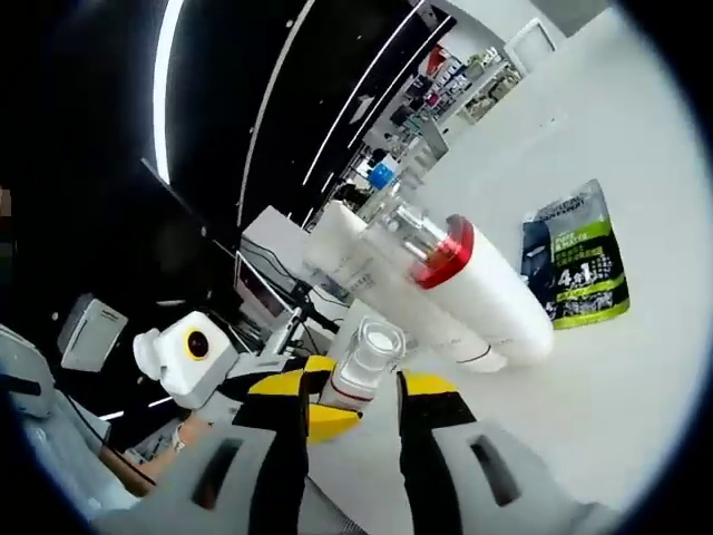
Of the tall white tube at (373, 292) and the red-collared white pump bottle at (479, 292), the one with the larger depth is the tall white tube.
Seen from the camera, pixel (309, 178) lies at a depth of 5.55 m.
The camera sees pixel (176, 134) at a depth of 1.57 m.
